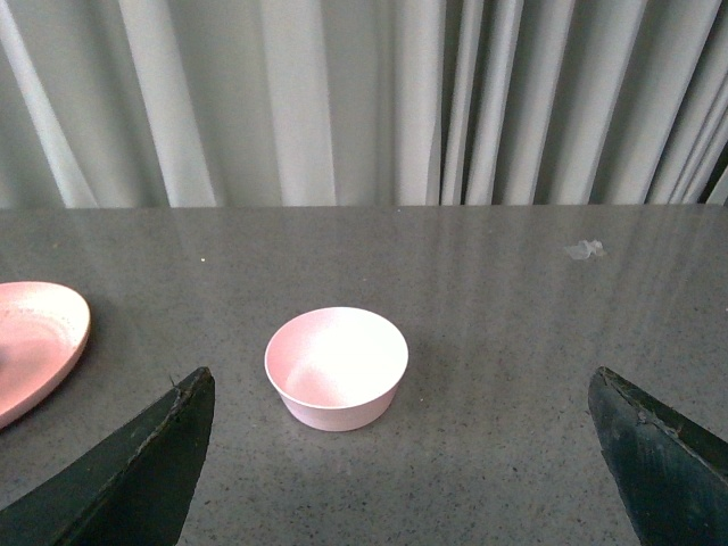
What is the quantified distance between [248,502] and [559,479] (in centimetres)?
22.1

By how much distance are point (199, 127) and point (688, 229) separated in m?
0.728

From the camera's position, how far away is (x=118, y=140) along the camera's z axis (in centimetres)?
68.5

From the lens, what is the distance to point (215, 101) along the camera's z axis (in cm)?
65.1

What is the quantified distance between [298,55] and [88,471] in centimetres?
60.8

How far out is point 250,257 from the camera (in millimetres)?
590

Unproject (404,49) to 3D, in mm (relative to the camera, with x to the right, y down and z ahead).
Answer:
(52, -300, 590)

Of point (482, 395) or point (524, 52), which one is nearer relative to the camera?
point (482, 395)

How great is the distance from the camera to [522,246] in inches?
24.21

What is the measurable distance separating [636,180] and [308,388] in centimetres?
59.4

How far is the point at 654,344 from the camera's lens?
445 mm

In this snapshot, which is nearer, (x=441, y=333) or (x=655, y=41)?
(x=441, y=333)

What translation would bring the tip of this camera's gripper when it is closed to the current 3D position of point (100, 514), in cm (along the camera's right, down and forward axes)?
(-4.5, 1.1, -3.7)

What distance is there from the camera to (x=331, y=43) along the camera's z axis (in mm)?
576

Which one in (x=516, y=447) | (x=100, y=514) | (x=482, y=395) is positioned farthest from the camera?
(x=482, y=395)

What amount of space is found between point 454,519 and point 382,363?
0.139 metres

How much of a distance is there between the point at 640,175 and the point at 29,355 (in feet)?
2.643

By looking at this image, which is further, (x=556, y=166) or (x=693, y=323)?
(x=556, y=166)

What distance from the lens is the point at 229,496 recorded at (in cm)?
31.5

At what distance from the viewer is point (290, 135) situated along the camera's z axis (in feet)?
2.159

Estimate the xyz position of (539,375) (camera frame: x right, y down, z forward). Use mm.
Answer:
(159, 89, 410)

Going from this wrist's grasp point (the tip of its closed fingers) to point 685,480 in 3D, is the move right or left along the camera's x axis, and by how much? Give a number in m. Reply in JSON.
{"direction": "right", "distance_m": 0.045}

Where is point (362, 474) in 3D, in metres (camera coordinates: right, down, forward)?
(-0.002, 0.143, 0.329)

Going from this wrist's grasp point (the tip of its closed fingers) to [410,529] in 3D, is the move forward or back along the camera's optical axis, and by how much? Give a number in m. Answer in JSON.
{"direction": "forward", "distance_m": 0.195}

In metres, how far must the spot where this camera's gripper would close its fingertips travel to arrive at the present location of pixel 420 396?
0.306

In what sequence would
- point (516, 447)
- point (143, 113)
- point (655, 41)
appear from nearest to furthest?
point (516, 447) < point (655, 41) < point (143, 113)

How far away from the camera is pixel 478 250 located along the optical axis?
0.607m
